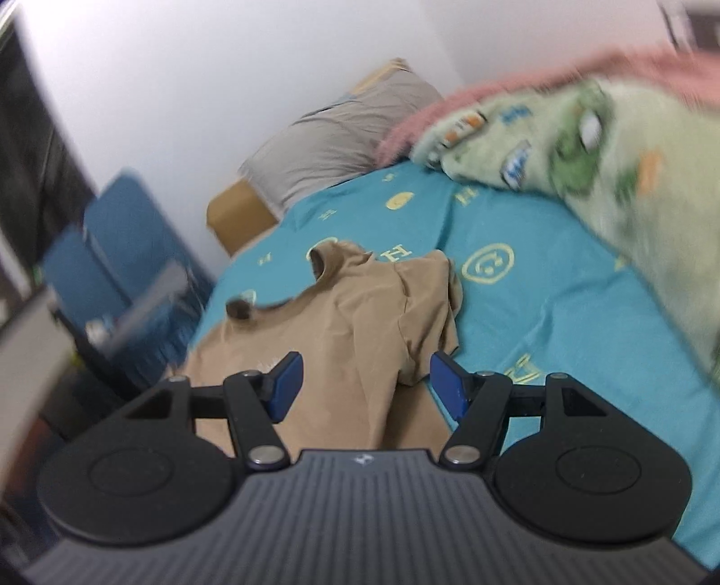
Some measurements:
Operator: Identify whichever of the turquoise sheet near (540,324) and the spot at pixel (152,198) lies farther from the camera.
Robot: The spot at pixel (152,198).
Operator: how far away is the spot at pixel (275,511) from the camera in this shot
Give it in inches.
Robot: 1.6 in.
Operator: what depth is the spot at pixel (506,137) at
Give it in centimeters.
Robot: 50.3 cm.
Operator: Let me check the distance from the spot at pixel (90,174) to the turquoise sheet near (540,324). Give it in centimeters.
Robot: 162.5 cm.
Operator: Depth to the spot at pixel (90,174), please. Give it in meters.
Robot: 1.025 m.
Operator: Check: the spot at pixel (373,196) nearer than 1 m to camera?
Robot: Yes.
